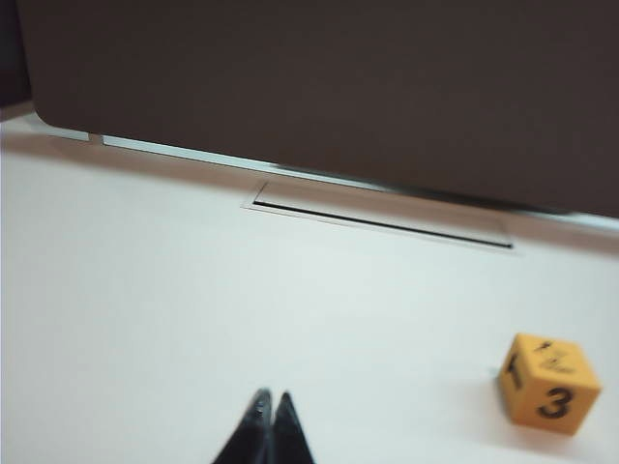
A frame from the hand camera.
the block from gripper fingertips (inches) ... 11.9
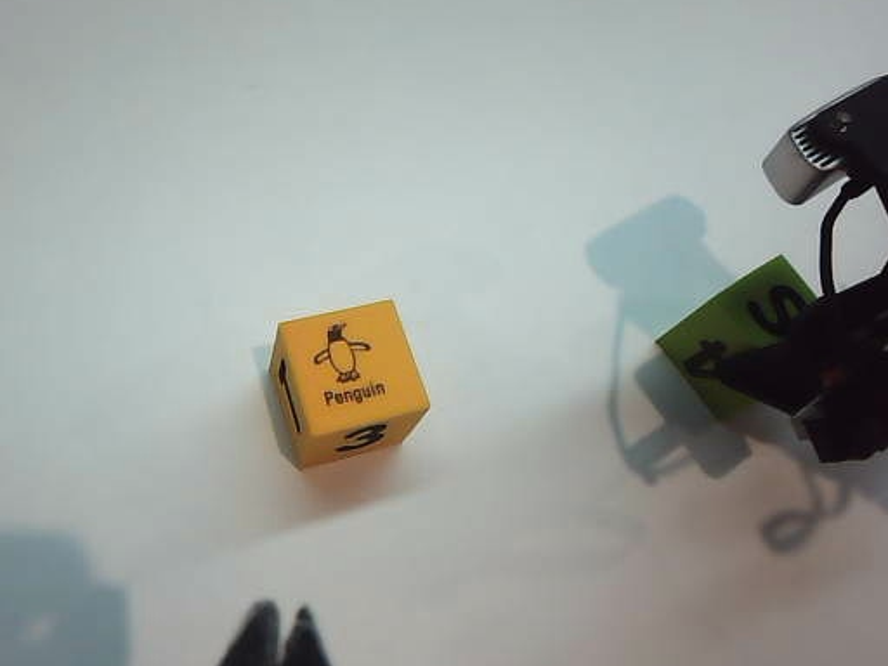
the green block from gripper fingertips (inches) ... 13.2
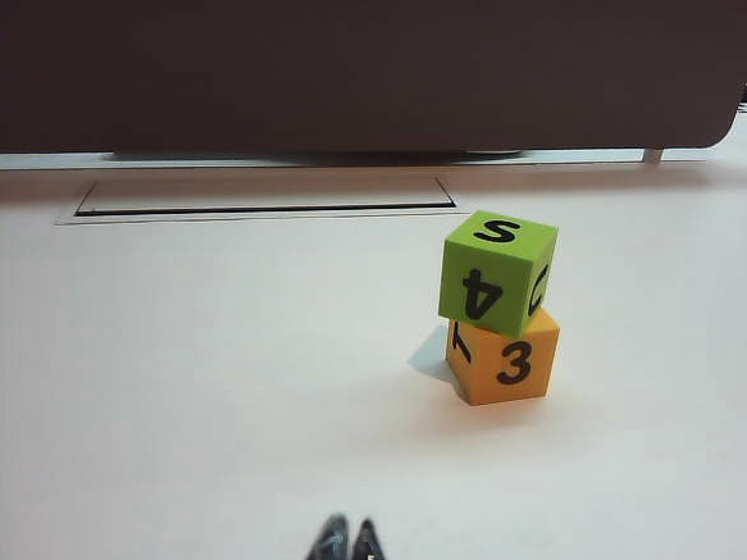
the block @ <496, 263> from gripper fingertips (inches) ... 9.1
